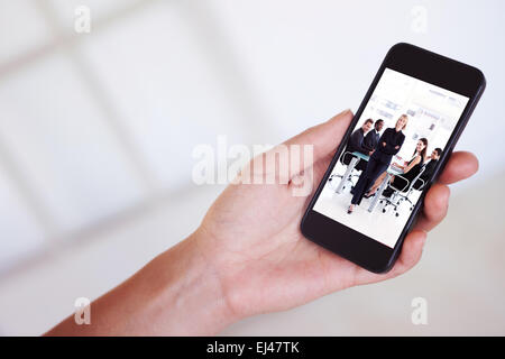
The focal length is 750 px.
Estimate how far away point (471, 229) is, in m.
0.48
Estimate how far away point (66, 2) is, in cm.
53.7
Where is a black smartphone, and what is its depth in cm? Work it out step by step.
Pixel: (391, 155)
Edges: (339, 254), (444, 58)
Size in the image = √((444 − 339)² + (254 − 58)²) = 222 px
True size ≈ 12.1 cm
Distance = focal length × true size ÷ size in the image = 750 × 12.1 ÷ 222 = 40.9 cm
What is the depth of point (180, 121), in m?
0.53
